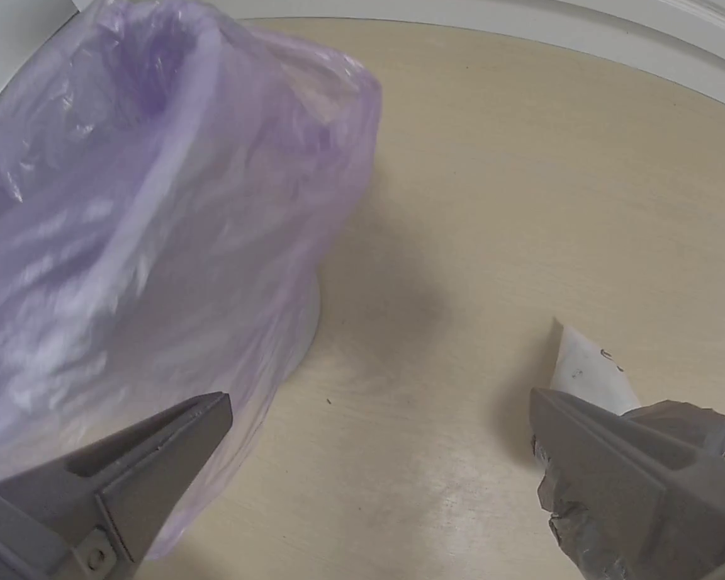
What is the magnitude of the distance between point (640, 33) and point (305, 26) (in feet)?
1.85

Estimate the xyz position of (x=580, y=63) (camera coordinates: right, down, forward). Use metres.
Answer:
(0.335, -0.332, 0.359)

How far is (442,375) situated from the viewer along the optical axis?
0.912 feet

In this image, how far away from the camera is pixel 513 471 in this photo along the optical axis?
24.5cm

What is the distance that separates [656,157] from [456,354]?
361mm

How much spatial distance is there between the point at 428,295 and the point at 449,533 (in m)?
0.21

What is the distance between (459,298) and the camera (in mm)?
295

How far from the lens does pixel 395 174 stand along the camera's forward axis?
34.6 cm

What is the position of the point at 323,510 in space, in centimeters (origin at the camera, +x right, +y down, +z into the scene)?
(-3.4, 19.0, 25.9)

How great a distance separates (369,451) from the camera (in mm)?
269

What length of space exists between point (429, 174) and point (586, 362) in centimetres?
24.0

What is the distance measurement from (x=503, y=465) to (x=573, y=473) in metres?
0.21

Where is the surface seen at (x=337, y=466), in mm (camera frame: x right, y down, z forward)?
(-22, 151, 269)

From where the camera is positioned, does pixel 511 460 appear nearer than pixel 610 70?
Yes

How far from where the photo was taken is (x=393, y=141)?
0.36 metres

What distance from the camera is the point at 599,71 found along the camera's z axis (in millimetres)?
351

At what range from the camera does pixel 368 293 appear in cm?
31.1

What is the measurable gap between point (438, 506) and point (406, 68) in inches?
20.30

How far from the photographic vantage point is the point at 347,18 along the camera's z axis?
45.9 cm

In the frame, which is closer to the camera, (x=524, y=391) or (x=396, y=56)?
(x=524, y=391)

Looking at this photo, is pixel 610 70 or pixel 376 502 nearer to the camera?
pixel 376 502
